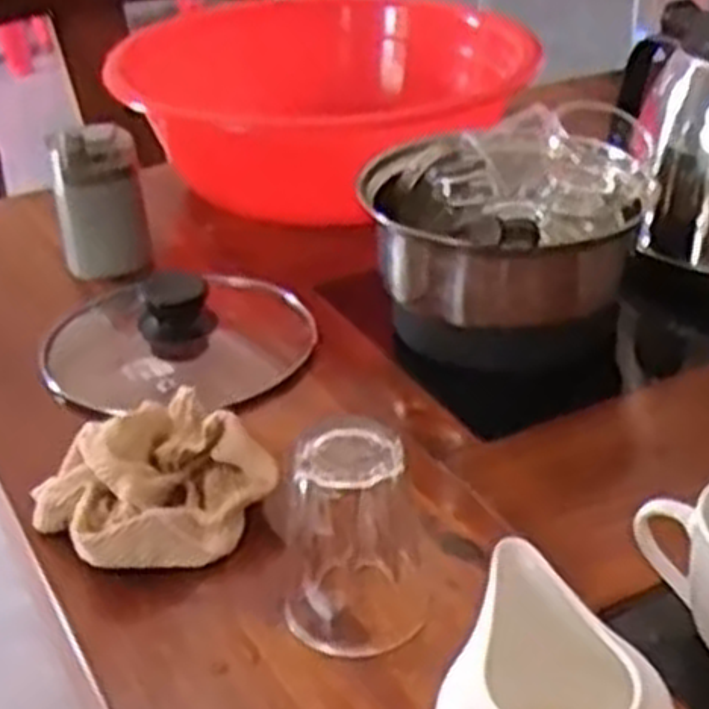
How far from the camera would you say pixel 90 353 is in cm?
70.7

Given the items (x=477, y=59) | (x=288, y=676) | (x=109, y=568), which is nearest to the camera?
(x=288, y=676)

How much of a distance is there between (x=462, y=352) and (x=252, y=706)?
279 millimetres

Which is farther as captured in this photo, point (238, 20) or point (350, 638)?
point (238, 20)

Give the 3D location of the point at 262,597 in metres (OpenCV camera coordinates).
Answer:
(-0.039, 0.104, 0.495)

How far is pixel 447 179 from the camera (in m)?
0.670

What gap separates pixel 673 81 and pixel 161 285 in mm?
327

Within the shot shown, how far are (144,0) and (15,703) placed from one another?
89.0 cm

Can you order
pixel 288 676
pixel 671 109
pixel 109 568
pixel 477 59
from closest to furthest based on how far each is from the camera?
pixel 288 676 < pixel 109 568 < pixel 671 109 < pixel 477 59

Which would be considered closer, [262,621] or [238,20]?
[262,621]

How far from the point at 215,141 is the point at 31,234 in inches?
5.94

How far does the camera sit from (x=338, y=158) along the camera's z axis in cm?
75.6

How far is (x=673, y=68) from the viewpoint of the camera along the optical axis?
0.692 metres

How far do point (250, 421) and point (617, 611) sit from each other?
22.5 centimetres

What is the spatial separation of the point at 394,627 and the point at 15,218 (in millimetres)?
473

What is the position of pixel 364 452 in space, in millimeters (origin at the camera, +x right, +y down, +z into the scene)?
(4, 38, 444)

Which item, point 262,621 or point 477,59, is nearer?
point 262,621

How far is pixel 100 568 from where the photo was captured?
1.681 feet

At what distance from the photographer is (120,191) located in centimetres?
75.3

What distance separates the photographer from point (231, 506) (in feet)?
1.679

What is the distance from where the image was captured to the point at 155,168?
0.947 m

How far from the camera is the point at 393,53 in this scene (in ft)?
3.036

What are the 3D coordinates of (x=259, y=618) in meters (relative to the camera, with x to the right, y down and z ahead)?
(-0.040, 0.111, 0.483)
